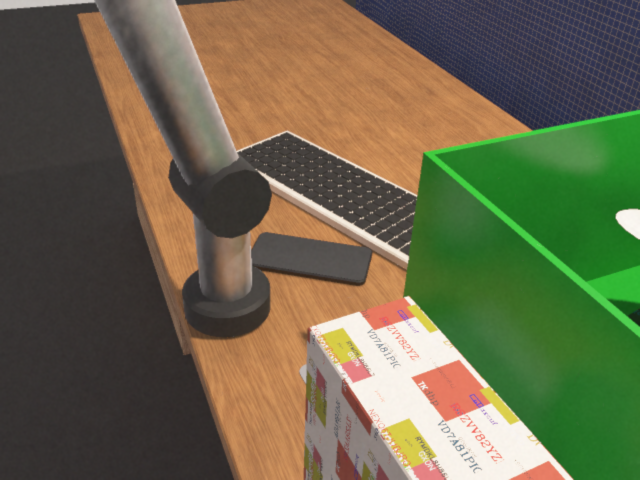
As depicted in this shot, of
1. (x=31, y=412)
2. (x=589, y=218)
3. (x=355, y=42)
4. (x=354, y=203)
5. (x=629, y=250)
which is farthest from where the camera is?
(x=31, y=412)

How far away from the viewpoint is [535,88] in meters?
1.198

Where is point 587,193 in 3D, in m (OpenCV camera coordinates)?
(0.279, -0.048, 0.678)

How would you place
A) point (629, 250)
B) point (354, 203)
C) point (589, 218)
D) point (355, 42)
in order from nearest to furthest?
point (589, 218)
point (629, 250)
point (354, 203)
point (355, 42)

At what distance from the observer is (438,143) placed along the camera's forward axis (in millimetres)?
1058

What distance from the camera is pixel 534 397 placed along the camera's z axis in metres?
0.491

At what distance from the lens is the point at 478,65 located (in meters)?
1.345

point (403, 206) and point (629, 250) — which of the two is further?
point (403, 206)

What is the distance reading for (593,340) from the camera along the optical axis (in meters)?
0.419

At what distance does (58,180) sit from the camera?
100.12 inches

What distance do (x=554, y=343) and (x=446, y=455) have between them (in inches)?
9.94

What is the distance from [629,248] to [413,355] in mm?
597

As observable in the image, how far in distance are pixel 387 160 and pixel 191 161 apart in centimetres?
49.1

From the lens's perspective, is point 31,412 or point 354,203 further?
point 31,412

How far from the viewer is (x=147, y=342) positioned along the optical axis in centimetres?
184.6

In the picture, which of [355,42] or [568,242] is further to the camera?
[355,42]

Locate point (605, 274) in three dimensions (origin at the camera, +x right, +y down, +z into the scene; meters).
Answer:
(0.342, 0.041, 0.780)

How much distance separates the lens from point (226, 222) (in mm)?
602

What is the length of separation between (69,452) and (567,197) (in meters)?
1.338

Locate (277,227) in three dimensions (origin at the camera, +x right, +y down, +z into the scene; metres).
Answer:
(-0.056, -0.016, 0.850)

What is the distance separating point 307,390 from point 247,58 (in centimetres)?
113.6

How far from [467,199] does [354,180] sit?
16.30 inches

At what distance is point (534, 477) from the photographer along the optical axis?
8.92 inches
